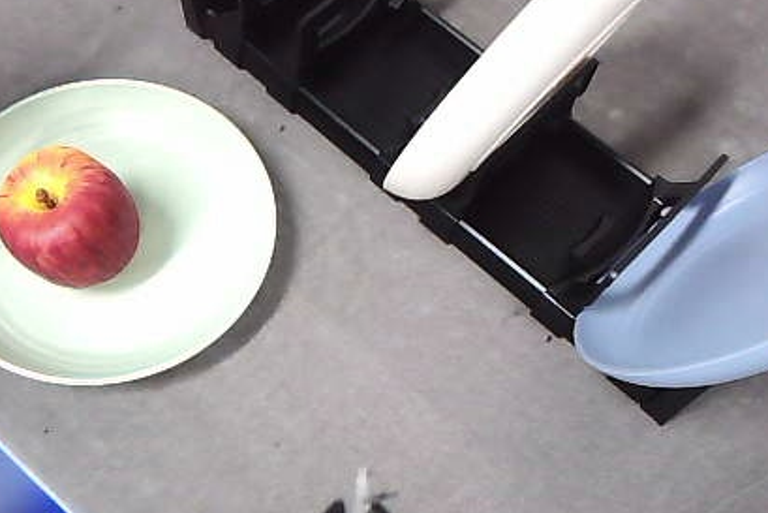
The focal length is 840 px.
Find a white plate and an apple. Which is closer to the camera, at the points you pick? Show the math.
White plate: at (532, 53), depth ≈ 35.1 cm
Apple: at (66, 218), depth ≈ 44.2 cm
Comparison: 35.1 < 44.2
Answer: white plate
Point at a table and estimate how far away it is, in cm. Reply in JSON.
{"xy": [363, 384], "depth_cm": 48.8}
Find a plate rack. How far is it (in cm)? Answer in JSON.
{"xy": [363, 70], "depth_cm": 55.6}
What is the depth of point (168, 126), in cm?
53.0
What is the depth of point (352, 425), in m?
0.479
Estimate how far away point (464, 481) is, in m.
0.470
